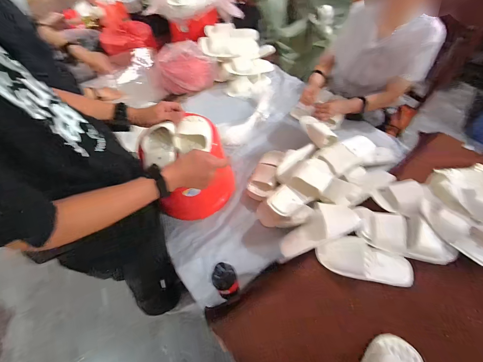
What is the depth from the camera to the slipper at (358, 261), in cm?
64.4
